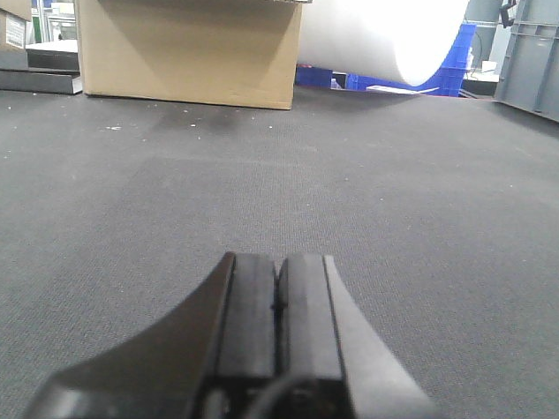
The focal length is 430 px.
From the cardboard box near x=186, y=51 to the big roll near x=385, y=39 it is 46.3 cm.
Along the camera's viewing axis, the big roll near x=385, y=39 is 101.3 cm out.
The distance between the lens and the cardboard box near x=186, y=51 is 89.3 cm.
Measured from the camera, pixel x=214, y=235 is 42.1 cm away.
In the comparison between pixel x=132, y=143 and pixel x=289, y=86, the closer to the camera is pixel x=132, y=143.
